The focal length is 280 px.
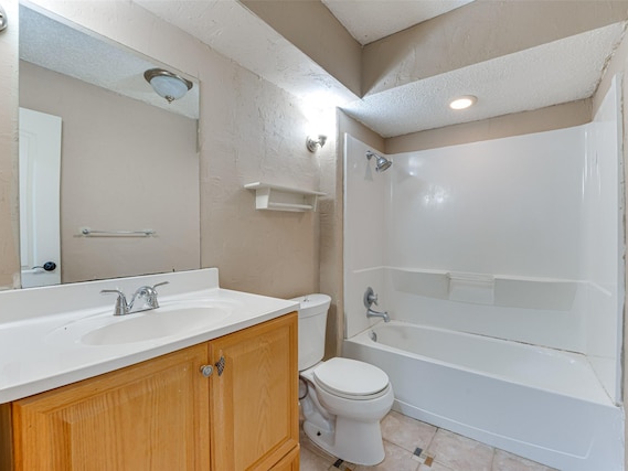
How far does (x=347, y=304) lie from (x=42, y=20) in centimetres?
201

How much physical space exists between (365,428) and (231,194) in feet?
4.68

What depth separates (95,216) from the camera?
111 cm

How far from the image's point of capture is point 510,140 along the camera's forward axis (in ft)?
6.75

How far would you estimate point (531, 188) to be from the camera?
78.2 inches

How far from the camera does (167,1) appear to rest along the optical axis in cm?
118

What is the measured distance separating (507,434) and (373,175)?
6.38 ft

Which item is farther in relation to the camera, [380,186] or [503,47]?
[380,186]

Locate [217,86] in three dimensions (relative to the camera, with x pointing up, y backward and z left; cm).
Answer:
(76, -147, 48)

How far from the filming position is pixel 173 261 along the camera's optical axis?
4.29ft

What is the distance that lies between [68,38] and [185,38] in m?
0.46

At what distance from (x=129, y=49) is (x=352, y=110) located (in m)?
1.37

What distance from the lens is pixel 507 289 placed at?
203 cm

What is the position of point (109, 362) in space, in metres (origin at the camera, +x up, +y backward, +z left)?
(-0.27, -0.63, 0.43)

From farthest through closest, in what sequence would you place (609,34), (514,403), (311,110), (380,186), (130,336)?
(380,186)
(311,110)
(514,403)
(609,34)
(130,336)

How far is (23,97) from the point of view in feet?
3.16

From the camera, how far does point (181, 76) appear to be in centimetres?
133

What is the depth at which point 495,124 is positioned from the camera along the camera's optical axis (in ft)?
6.96

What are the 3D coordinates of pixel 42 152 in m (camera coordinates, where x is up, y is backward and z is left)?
(0.28, -1.00, 0.91)

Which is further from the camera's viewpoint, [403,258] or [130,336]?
[403,258]

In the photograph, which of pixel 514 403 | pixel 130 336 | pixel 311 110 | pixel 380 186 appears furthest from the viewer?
pixel 380 186

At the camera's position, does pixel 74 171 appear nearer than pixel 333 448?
Yes

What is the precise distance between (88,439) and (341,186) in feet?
5.84
